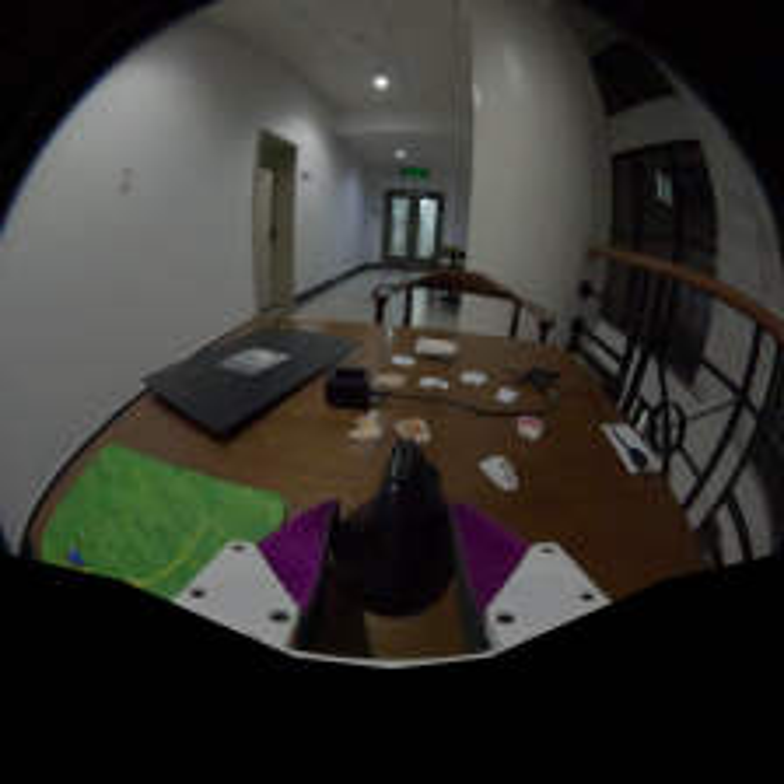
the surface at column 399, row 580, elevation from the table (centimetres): 7
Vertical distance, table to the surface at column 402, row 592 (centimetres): 6
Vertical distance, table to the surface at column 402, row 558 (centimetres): 8
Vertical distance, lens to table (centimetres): 19
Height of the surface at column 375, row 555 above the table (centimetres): 8
